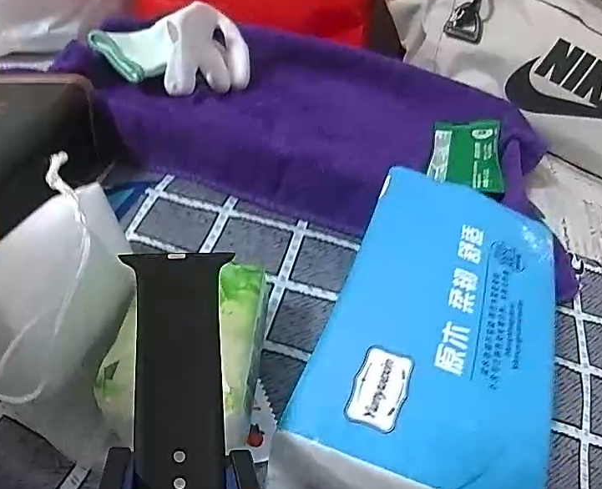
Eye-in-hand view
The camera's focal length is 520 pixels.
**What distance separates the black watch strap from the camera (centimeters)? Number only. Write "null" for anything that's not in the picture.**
10

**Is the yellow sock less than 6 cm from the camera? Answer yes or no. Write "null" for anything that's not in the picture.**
null

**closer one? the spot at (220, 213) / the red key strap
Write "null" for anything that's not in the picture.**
null

